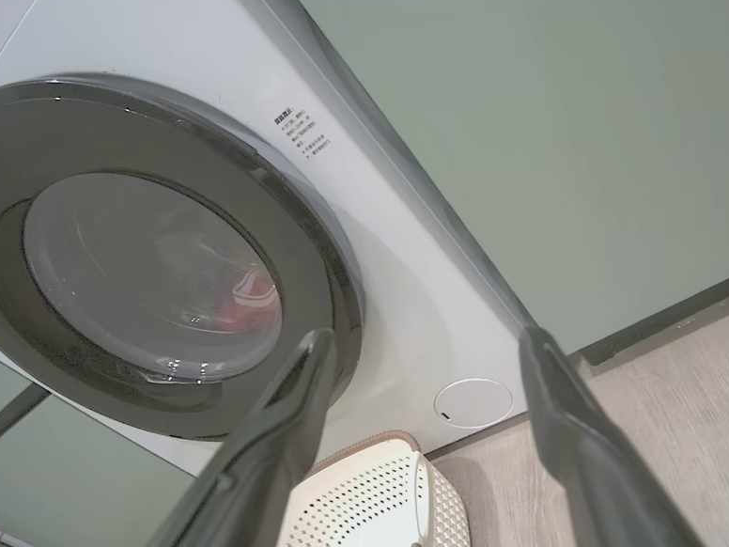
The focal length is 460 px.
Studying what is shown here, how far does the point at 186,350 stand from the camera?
2.424ft

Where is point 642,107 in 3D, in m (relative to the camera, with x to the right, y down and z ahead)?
(0.276, -0.166, 0.434)

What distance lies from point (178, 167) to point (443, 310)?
331 mm

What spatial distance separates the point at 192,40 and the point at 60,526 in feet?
3.586

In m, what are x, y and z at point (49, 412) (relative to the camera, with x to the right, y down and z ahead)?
(-0.520, 0.232, 0.807)

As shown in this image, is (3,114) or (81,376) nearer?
(3,114)

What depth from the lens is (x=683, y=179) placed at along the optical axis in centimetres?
46.6

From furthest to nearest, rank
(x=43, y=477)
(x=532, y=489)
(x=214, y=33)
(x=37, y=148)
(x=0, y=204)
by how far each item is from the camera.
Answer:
(x=43, y=477)
(x=532, y=489)
(x=0, y=204)
(x=37, y=148)
(x=214, y=33)

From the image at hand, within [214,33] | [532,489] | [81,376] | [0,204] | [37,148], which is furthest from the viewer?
[81,376]

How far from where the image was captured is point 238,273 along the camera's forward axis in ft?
2.315

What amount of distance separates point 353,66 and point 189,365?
49.5cm

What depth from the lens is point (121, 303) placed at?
69.9 centimetres

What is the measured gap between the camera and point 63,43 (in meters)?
0.459

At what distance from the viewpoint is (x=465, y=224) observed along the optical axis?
0.521 metres

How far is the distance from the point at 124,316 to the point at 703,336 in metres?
0.834

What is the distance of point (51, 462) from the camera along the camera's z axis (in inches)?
35.15

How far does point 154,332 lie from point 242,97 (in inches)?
16.71

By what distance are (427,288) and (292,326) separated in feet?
0.583

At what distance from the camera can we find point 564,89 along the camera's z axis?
43.6cm

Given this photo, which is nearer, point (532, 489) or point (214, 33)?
point (214, 33)

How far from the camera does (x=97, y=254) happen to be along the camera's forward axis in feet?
2.118

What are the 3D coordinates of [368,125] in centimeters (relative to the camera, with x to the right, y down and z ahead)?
(0.6, -14.9, 48.0)

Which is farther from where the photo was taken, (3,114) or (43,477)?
(43,477)
